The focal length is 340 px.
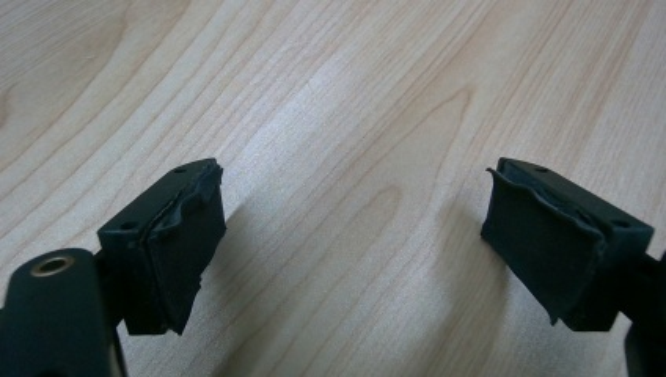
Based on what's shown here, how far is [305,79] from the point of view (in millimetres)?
124

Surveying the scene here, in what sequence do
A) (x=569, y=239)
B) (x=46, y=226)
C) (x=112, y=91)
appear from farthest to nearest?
(x=112, y=91) → (x=46, y=226) → (x=569, y=239)

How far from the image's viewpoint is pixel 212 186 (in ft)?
0.268

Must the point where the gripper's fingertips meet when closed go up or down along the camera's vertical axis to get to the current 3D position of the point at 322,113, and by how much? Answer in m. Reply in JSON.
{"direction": "up", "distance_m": 0.021}

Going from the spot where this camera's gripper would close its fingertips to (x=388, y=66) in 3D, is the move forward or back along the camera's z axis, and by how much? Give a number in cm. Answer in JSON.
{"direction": "forward", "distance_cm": 1.9}

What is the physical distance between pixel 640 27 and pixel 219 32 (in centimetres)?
16.8

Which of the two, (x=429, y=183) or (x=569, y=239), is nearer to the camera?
(x=569, y=239)

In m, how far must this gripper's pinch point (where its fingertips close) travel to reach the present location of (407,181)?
0.019

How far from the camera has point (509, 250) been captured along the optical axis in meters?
0.080

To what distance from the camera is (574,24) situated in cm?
13.6

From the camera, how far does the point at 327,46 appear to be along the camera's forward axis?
0.131 metres

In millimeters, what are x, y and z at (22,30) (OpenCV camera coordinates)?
(-122, -62, 133)

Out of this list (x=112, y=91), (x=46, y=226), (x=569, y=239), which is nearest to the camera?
(x=569, y=239)

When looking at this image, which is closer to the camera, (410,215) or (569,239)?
(569,239)

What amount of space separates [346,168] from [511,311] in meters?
0.062

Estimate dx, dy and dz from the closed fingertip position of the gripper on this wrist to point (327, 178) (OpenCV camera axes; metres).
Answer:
(-0.006, 0.001, 0.000)

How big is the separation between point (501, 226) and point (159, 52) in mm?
132

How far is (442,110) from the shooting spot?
11.8cm

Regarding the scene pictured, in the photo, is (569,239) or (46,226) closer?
(569,239)

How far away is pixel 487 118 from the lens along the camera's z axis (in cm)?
11.7

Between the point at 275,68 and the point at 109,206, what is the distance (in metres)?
0.072

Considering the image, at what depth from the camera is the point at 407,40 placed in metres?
0.132

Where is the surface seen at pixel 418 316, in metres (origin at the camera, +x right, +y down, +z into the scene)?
(0.023, 0.034, 0.091)

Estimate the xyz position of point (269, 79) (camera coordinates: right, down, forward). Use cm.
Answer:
(-2.3, -4.0, 12.4)

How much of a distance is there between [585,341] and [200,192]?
4.07 inches

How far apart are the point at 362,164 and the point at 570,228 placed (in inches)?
2.36

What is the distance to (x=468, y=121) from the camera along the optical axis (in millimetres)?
117
